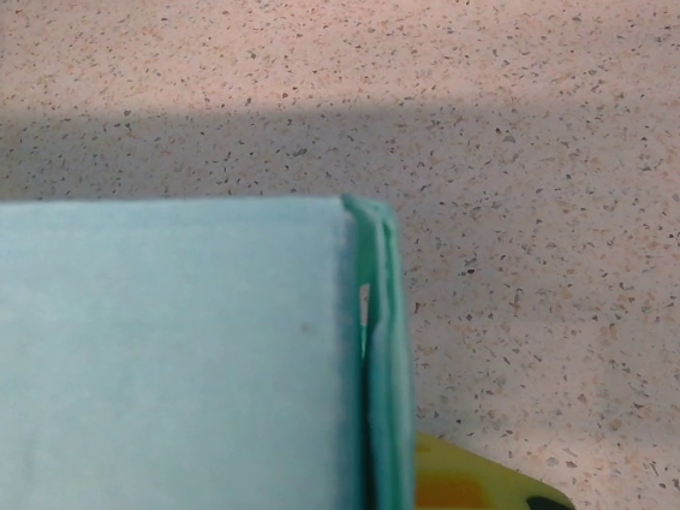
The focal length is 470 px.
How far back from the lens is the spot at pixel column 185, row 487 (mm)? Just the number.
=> 52
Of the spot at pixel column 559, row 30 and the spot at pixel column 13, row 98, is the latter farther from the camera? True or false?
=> True
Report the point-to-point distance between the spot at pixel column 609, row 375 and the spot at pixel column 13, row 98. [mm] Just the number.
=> 352
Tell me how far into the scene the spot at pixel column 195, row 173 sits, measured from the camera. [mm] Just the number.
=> 246
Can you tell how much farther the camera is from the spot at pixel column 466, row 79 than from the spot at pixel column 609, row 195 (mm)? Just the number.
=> 36
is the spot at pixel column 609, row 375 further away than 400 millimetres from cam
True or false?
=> False
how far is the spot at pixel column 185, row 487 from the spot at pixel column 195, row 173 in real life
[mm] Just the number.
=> 213
